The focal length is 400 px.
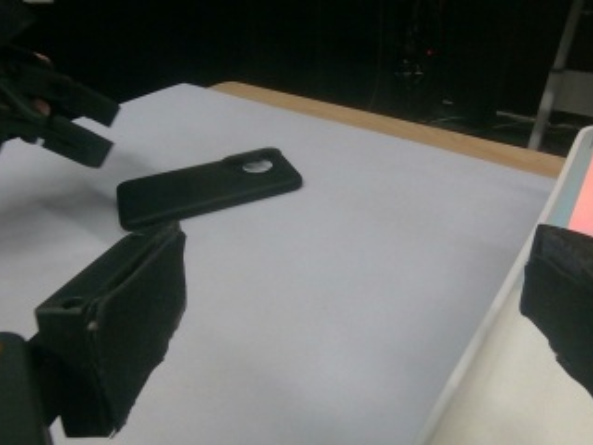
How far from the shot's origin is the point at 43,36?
1050 millimetres

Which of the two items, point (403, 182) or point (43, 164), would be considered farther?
point (43, 164)

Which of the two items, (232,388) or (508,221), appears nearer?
(232,388)

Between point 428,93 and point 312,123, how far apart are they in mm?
1701

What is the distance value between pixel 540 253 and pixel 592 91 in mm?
1700

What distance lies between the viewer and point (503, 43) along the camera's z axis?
1503 mm

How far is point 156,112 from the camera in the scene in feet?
1.859

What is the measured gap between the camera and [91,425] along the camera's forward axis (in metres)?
0.067

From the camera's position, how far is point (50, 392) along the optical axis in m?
0.065

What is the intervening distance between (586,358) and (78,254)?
0.334 metres

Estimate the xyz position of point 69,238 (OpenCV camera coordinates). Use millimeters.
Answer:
(-187, 13, 339)

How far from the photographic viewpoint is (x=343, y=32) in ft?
4.834

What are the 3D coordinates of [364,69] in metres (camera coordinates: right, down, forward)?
(0.259, -0.583, 1.522)

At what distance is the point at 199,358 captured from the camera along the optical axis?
23.6 centimetres

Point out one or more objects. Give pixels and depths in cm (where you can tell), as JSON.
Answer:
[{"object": "white tray", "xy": [516, 306]}, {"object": "black phone case", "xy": [208, 186], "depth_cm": 37.8}]

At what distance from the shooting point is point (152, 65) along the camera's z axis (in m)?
1.352

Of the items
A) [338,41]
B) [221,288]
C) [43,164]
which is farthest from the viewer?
[338,41]
